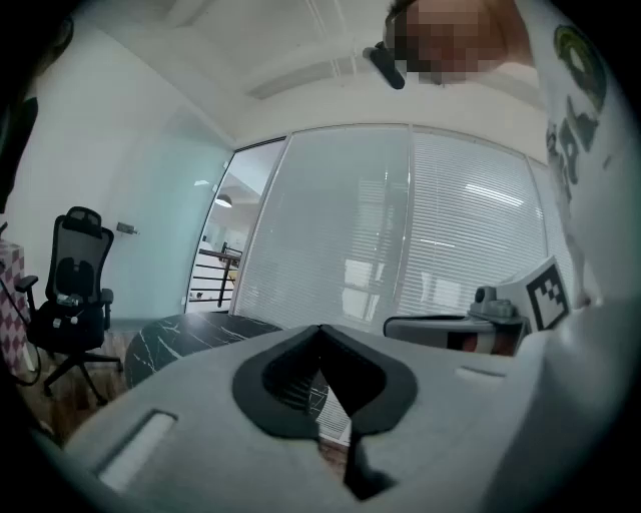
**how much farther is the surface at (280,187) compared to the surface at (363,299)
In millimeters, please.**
333 millimetres

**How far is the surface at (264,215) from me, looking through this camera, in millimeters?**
1058 millimetres

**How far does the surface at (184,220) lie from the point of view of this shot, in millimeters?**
1110 millimetres

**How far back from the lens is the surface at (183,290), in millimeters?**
1200 millimetres

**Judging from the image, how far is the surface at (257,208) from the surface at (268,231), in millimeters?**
233 millimetres

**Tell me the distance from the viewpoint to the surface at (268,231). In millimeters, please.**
1014 millimetres

